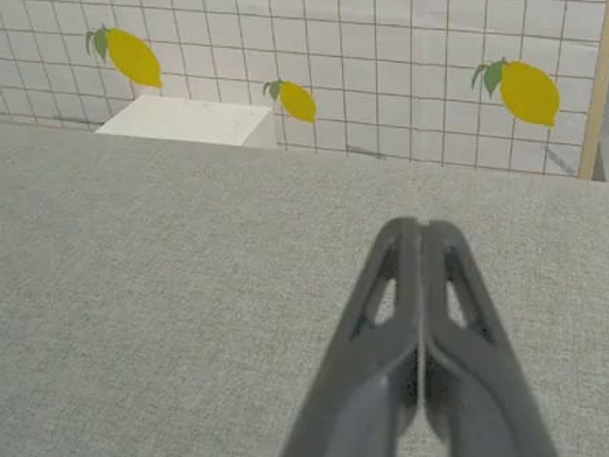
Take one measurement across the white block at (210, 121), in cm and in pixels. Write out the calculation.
Real size ≈ 24.1 cm
Edge pixels: (118, 113), (274, 128)
Size in pixels = √((274 − 118)² + (128 − 113)²) = 157 px
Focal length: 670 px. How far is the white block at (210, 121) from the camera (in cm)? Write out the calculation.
Depth = focal length × real size / size in pixels = 670 × 24.1 / 157 = 102.8 cm
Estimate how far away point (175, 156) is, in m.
0.452
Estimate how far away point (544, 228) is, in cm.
37.8
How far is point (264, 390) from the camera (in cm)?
27.3
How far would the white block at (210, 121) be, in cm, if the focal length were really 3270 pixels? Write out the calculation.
Depth = focal length × real size / size in pixels = 3270 × 24.1 / 157 = 502.0 cm
